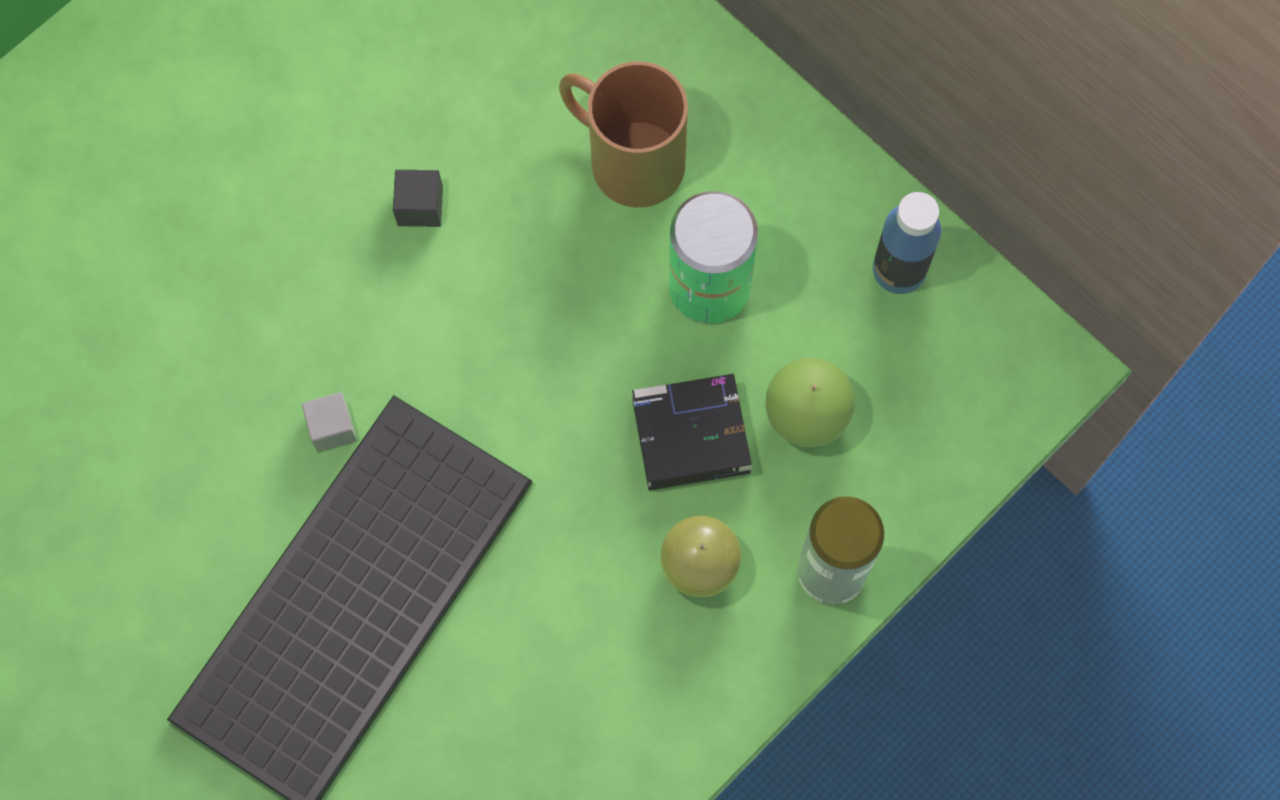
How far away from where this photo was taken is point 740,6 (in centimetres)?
218.4

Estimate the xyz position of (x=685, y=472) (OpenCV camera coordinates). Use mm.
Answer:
(35, 56, 1546)

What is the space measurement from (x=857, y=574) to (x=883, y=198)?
35.3 centimetres

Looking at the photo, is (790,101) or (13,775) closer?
(13,775)

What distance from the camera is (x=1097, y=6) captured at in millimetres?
1631

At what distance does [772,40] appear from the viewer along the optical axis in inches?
86.02

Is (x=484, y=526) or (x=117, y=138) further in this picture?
(x=117, y=138)

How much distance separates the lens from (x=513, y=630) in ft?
5.049

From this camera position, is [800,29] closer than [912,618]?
Yes

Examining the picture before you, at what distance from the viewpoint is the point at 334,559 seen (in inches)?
60.58

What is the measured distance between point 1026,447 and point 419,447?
1.555ft

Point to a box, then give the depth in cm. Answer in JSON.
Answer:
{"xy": [691, 432], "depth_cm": 155.6}

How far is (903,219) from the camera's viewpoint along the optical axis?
1.506 m

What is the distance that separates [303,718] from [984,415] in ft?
1.884

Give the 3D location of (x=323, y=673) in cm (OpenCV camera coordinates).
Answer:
(-23.7, 20.5, 151.3)

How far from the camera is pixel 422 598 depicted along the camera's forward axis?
153.3cm

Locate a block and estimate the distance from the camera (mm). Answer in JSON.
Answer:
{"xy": [418, 198], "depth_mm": 1606}

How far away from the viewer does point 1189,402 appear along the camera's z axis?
2526 mm

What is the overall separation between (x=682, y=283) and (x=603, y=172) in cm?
12.4
